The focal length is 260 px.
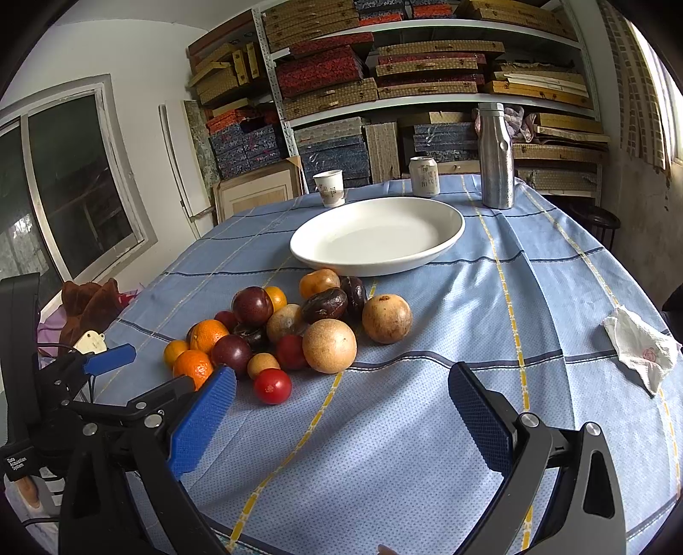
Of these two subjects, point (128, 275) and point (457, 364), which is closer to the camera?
point (457, 364)

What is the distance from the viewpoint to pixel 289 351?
21.4 centimetres

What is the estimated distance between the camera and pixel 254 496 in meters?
0.112

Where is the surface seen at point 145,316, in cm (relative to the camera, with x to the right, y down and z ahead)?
(-35.7, 4.6, 37.5)

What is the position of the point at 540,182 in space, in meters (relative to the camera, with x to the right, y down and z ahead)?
(1.047, -0.578, 1.013)

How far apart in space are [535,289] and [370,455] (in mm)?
228

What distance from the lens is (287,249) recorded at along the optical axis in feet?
1.508

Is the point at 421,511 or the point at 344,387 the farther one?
the point at 344,387

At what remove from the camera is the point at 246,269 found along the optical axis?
1.408 feet

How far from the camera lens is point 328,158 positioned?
1384 millimetres

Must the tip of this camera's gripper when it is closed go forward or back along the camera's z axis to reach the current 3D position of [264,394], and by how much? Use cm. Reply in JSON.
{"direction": "forward", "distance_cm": 5.3}

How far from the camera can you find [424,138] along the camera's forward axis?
1.183 meters

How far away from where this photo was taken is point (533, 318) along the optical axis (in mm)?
198

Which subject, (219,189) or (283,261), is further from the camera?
(219,189)

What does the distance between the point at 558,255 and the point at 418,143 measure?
1.199m

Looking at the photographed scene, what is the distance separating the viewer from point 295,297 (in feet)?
1.053

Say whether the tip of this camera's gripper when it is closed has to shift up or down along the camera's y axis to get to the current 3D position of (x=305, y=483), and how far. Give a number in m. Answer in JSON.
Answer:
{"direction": "down", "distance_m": 0.074}

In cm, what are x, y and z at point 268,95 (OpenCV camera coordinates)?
(-55.7, -146.6, 151.3)

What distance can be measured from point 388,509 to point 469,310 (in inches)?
7.55

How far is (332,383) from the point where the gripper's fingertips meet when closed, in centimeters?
8.5

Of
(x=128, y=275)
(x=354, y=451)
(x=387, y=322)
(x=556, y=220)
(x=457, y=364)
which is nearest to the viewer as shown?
(x=457, y=364)

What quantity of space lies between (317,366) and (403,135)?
4.958 ft

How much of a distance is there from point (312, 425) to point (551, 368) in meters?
0.189

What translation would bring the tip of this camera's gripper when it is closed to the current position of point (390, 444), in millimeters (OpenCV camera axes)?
(28, 60, 14)

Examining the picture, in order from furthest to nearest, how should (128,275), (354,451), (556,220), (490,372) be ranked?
(128,275), (556,220), (490,372), (354,451)

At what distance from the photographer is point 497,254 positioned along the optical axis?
11.95 inches

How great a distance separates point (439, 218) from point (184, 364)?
0.398m
